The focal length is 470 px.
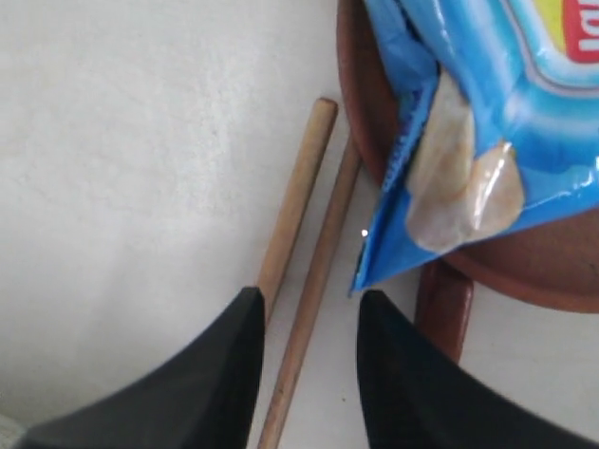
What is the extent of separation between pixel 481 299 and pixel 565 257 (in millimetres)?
27

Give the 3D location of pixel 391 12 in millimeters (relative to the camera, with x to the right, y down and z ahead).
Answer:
(18, -42, 91)

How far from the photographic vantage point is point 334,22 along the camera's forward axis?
135mm

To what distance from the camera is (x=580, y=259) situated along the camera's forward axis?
0.132 metres

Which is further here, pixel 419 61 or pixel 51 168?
pixel 51 168

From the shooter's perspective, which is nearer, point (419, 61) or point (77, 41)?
point (419, 61)

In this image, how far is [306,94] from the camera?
13.8 cm

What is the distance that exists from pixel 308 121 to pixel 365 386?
0.247 ft

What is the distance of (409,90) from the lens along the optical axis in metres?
0.111

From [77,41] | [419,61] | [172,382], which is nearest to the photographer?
[172,382]

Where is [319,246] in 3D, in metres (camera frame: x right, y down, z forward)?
(0.006, 0.007, 0.144)

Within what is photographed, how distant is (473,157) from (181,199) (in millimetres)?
87

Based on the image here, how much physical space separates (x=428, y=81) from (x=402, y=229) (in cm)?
3.1

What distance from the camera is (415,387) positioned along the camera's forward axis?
0.076 metres

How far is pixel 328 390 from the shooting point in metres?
0.151

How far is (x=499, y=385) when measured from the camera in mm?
151

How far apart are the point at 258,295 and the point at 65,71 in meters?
0.088

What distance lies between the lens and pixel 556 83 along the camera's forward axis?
93mm

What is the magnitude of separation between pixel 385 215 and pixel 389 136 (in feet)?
0.111

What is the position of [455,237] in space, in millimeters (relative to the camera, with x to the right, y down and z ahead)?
(32, 3, 98)

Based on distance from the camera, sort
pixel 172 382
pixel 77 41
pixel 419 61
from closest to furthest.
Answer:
pixel 172 382, pixel 419 61, pixel 77 41

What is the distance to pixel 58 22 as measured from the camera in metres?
0.136

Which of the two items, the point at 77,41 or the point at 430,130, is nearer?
the point at 430,130
